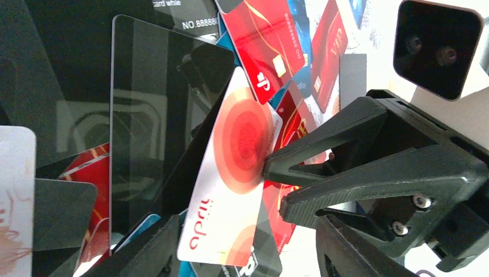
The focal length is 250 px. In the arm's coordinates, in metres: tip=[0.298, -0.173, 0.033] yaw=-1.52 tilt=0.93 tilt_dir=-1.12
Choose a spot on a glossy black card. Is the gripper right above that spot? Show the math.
Glossy black card: pixel (158, 112)
Where the gripper would land: (209, 212)
Gap right in the image ≈ -0.021 m
Gap up in the image ≈ 0.044 m
Image right, in the arm's axes = (cos(yaw), sin(yaw)) = (cos(-1.52), sin(-1.52)) = (0.051, -0.999)
Image up, in the arm's axes = (-sin(yaw), cos(yaw)) = (0.999, 0.051)
Move = gap right · image right + gap up · image up = -0.021 · (0.051, -0.999) + 0.044 · (0.999, 0.051) = (0.043, 0.023) m
Goal = tip + move = (0.298, -0.173) + (0.043, 0.023) = (0.341, -0.150) m
Length of the move = √(0.043² + 0.023²) = 0.049 m
Lined up (within 0.02 m)? 0.049 ≥ 0.02, so no
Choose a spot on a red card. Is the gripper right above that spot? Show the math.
Red card: pixel (330, 40)
Where the gripper would land: (209, 212)
Gap right in the image ≈ 0.138 m
Gap up in the image ≈ 0.101 m
Image right, in the arm's axes = (cos(yaw), sin(yaw)) = (cos(-1.52), sin(-1.52)) = (0.051, -0.999)
Image up, in the arm's axes = (-sin(yaw), cos(yaw)) = (0.999, 0.051)
Move = gap right · image right + gap up · image up = 0.138 · (0.051, -0.999) + 0.101 · (0.999, 0.051) = (0.108, -0.133) m
Goal = tip + move = (0.298, -0.173) + (0.108, -0.133) = (0.406, -0.306) m
Length of the move = √(0.108² + (-0.133)²) = 0.171 m
Lined up (within 0.02 m)? 0.171 ≥ 0.02, so no
